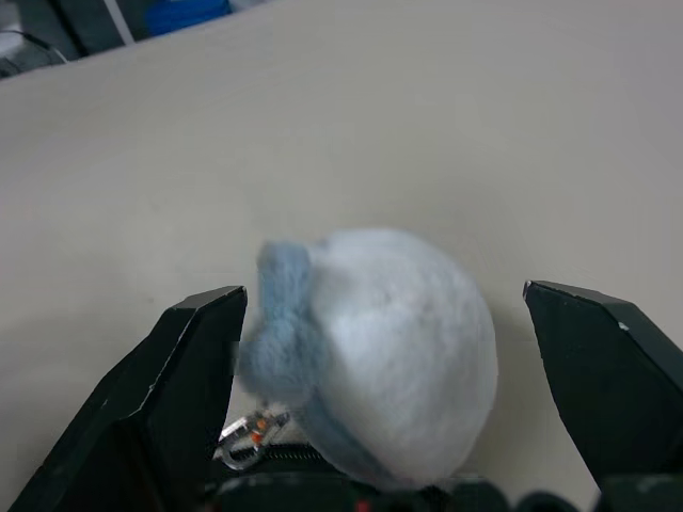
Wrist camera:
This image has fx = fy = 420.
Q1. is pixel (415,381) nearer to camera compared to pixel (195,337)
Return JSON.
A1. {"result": false}

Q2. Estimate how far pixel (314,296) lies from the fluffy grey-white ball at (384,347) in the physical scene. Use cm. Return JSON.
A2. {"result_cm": 1.9}

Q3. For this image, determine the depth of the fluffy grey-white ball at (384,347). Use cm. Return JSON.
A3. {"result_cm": 9.2}

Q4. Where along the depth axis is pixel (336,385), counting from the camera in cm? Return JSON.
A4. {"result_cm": 9.0}

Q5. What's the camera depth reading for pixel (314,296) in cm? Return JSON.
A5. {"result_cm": 9.3}

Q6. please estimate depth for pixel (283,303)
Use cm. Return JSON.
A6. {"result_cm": 9.2}

